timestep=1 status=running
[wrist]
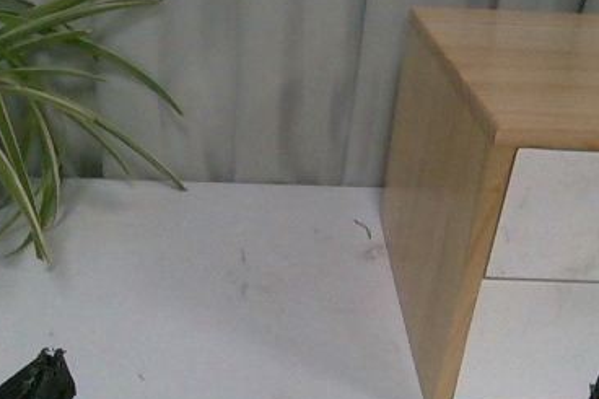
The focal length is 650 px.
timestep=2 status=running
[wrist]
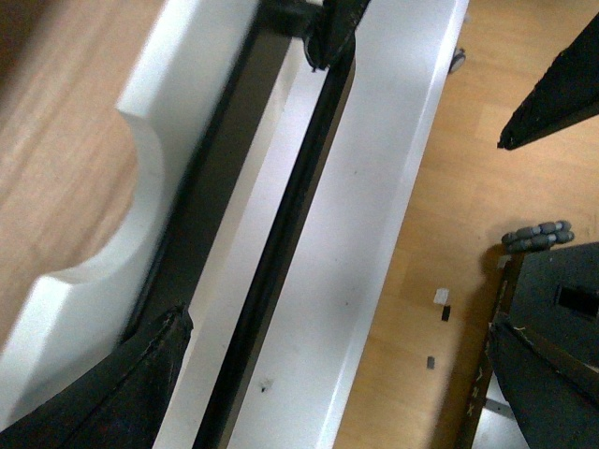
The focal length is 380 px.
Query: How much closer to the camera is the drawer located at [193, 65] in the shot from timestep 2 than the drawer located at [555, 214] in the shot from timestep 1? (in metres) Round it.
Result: 0.25
